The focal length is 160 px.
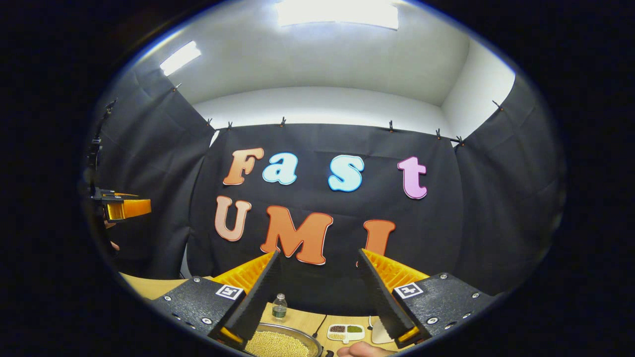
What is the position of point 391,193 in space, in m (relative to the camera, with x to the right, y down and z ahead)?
(0.334, -0.006, 0.659)

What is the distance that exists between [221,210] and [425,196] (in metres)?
1.032

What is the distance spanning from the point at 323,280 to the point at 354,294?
0.168 m

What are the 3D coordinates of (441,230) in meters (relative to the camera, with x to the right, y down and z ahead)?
(0.598, 0.197, 0.586)

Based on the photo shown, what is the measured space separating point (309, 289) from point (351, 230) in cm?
36.1

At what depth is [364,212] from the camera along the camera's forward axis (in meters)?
0.658

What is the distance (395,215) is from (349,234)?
0.219m

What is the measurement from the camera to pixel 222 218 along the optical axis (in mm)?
765

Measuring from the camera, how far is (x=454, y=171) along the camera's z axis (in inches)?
25.13

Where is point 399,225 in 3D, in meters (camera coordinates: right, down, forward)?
(0.361, 0.151, 0.621)

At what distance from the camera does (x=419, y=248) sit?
1.918 ft

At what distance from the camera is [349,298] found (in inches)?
22.94

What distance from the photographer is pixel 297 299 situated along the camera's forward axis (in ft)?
1.961

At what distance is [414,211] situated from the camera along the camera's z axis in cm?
62.5

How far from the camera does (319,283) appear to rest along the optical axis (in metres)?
0.611

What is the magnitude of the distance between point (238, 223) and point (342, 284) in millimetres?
593

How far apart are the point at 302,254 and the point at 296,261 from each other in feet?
0.157

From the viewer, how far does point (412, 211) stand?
2.058ft
